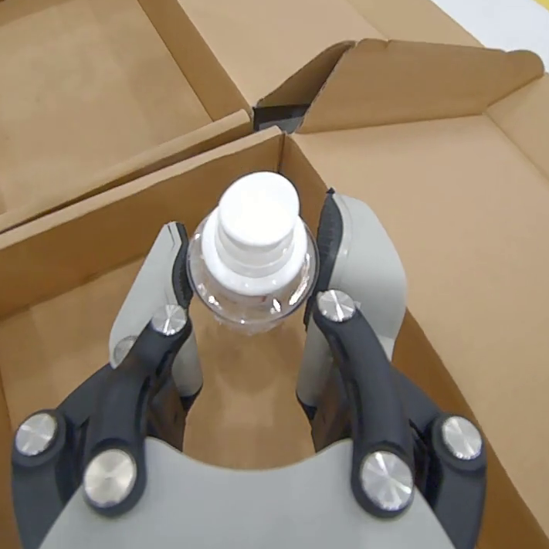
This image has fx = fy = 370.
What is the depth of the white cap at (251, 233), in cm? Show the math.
Physical size ≈ 3.0 cm
Endpoints: (239, 179), (266, 294)
Size in the image = √((266 - 239)² + (294 - 179)²) = 118 px
Depth = focal length · physical size / size in the image = 370 · 3.0 / 118 = 9.4 cm
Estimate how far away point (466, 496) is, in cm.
6.1
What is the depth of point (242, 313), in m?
0.103
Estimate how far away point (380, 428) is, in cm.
6.4
